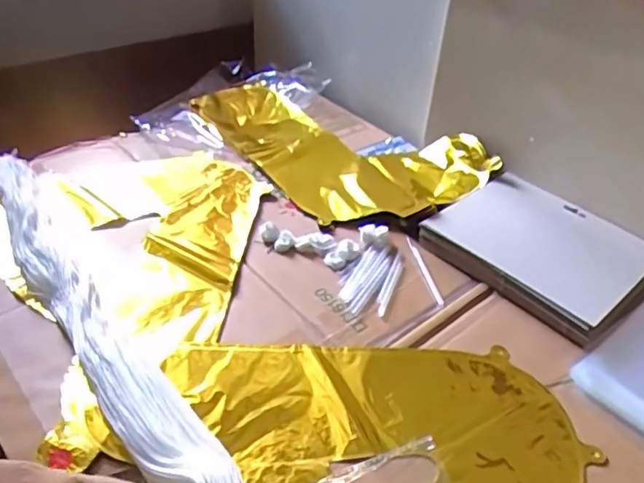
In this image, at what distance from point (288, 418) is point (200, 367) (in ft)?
0.28

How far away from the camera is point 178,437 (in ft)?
1.34

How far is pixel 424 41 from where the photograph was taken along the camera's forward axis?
1099mm

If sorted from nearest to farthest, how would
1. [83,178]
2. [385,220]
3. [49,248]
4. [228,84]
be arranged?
1. [49,248]
2. [385,220]
3. [83,178]
4. [228,84]

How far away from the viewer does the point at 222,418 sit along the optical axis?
0.44 m

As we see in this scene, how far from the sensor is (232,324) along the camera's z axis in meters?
0.52

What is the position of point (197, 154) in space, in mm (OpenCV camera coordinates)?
(-162, -113, 741)

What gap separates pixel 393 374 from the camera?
1.560 feet

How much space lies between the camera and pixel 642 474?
0.43 meters

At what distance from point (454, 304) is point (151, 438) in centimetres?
30.3

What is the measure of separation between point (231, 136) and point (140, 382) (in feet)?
1.45

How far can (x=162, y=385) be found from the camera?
1.476 feet

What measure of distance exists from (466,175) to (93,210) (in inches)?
17.43

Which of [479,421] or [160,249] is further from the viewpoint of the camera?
[160,249]

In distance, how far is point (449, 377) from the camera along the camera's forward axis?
482 mm

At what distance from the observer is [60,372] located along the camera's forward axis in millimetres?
473

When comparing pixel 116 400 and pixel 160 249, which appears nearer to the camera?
pixel 116 400

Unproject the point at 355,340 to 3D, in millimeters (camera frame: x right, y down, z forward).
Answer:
(30, 89, 514)

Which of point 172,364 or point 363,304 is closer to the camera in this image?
point 172,364

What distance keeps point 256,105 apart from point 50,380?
1.820ft

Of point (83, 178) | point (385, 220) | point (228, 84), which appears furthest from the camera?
point (228, 84)

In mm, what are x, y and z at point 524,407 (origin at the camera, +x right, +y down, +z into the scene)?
(166, 136, 467)

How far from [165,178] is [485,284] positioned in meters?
0.39
